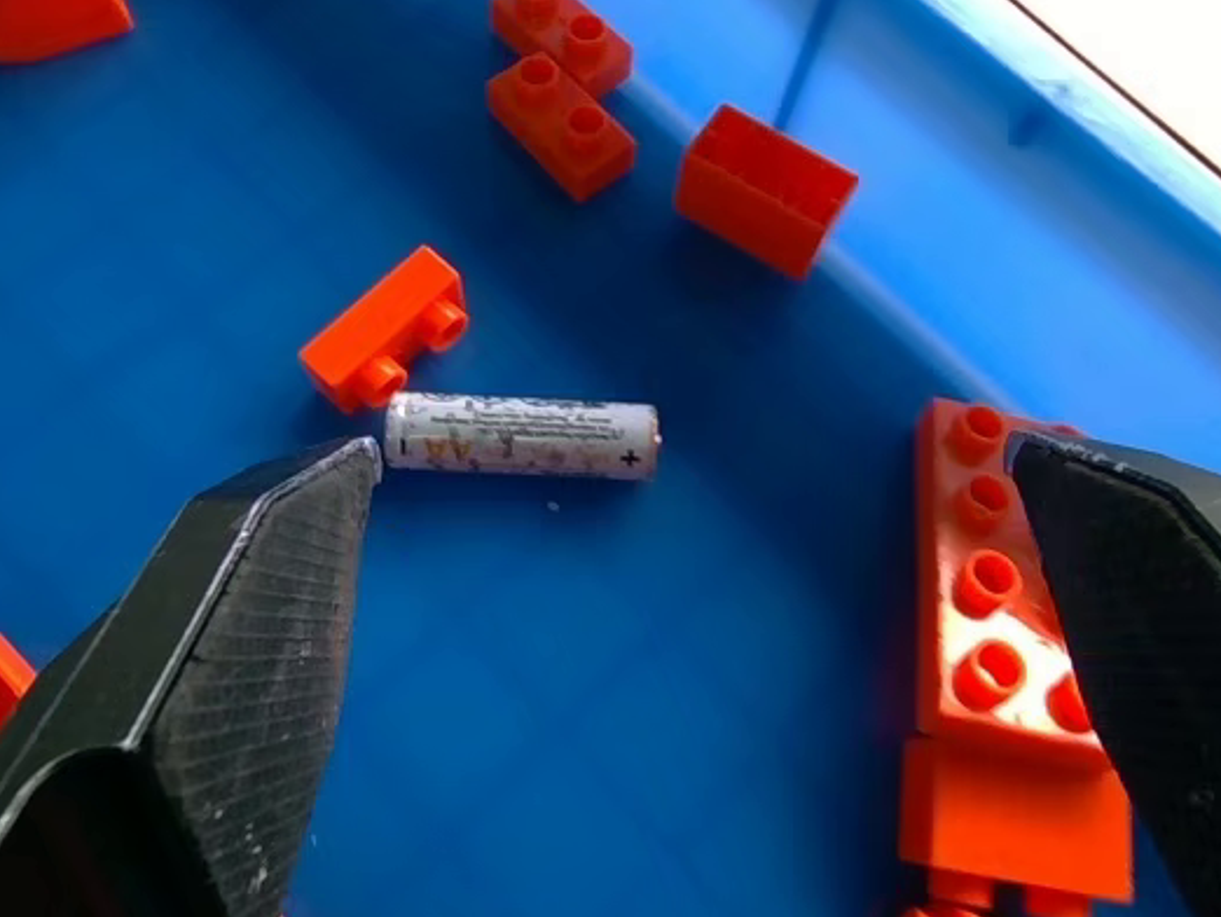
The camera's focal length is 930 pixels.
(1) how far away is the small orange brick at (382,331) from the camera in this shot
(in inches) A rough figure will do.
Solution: 6
